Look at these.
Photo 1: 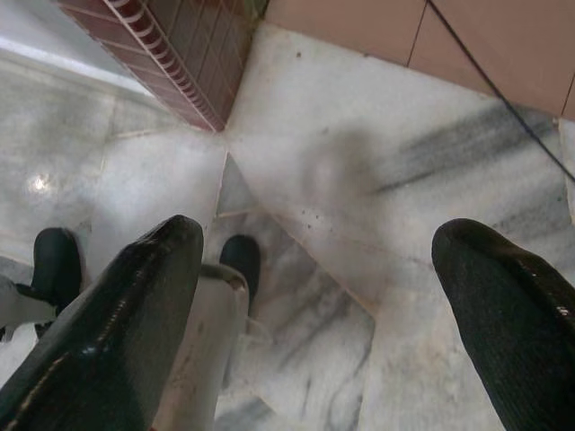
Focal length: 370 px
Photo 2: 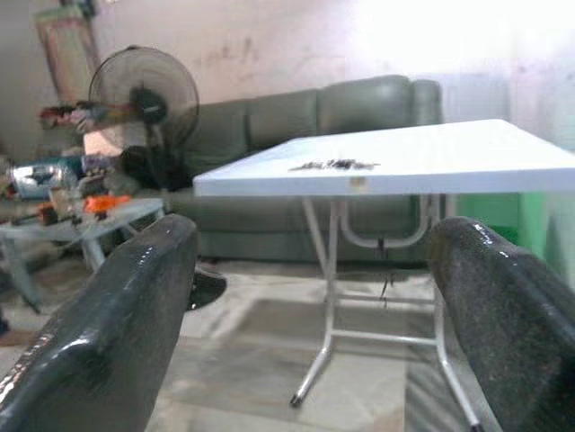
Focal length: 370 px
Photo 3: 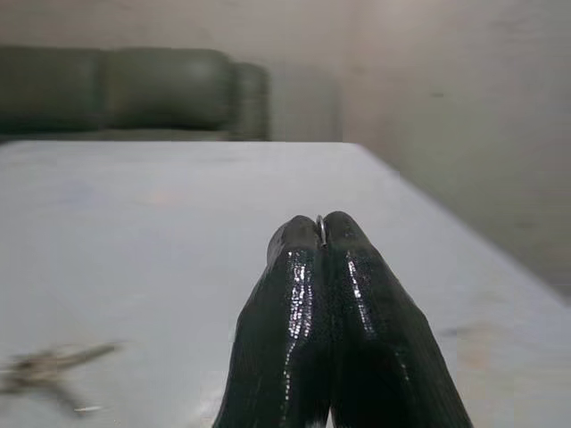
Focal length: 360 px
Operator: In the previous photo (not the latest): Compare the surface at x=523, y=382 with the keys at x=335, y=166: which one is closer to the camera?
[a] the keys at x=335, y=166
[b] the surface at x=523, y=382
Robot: b
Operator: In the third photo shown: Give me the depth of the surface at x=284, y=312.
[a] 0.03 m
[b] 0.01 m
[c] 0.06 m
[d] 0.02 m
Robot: c
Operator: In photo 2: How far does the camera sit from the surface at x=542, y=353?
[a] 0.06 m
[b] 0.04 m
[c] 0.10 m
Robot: a
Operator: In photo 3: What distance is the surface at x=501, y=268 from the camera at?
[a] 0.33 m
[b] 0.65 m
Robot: a
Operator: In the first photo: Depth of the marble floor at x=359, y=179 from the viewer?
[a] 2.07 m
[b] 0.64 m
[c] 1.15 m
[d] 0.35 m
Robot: b
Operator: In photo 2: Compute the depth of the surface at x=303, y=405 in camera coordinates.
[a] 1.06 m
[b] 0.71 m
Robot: a
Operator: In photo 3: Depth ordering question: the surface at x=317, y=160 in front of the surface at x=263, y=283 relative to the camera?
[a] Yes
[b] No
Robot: b
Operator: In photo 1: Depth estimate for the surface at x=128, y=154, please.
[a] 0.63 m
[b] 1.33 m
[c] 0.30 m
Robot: a
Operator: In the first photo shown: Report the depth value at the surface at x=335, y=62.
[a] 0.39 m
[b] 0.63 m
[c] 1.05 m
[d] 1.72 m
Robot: b
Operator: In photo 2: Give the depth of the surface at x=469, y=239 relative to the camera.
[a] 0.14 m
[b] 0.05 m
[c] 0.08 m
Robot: c
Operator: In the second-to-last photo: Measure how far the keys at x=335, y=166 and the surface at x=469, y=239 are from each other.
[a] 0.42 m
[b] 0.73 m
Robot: b
